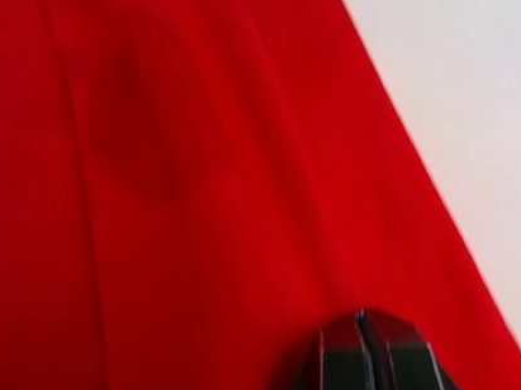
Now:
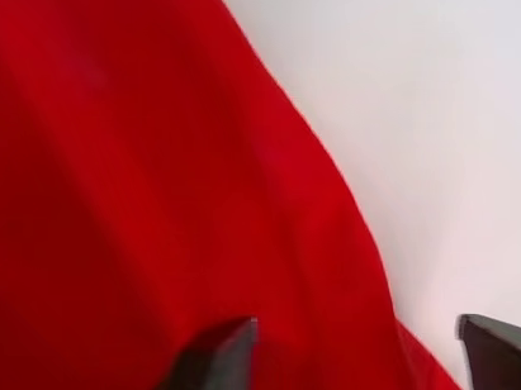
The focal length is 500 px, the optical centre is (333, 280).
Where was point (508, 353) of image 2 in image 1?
on the gripper
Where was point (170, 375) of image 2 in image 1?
on the gripper
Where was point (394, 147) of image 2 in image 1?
out of view
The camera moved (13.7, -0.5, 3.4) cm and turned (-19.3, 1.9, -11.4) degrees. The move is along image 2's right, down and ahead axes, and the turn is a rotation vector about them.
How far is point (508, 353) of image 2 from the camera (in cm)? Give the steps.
In image 1: it moves with the camera, so can't triangulate
Depth ≈ 7.8 cm
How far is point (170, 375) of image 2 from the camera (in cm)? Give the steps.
In image 1: it moves with the camera, so can't triangulate
Depth ≈ 7.0 cm
